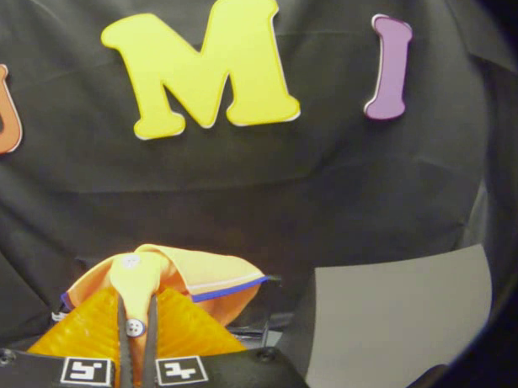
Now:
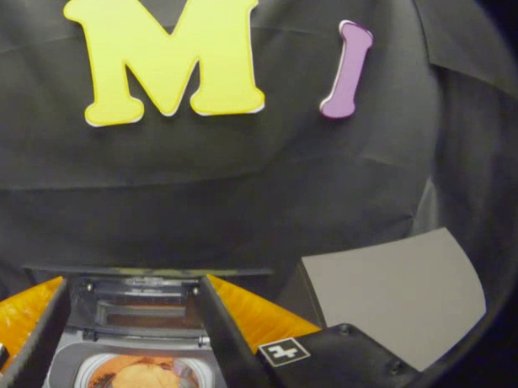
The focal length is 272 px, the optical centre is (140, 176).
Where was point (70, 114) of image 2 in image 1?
[123, 128]
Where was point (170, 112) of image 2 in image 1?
[209, 124]
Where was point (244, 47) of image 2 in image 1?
[272, 57]
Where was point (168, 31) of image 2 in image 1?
[197, 49]
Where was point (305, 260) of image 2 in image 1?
[317, 271]
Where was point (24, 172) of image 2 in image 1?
[91, 178]
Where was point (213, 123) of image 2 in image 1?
[253, 131]
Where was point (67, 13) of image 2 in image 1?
[105, 40]
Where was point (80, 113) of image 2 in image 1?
[130, 128]
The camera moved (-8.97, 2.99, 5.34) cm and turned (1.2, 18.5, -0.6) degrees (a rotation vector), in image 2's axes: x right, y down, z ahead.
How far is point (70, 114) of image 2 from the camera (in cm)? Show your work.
In image 1: (123, 128)
Lens distortion: too large to triangulate
Depth by eye ≈ 52.8 cm
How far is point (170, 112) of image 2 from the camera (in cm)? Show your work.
In image 1: (209, 124)
Lens distortion: too large to triangulate
Depth by eye ≈ 51.3 cm
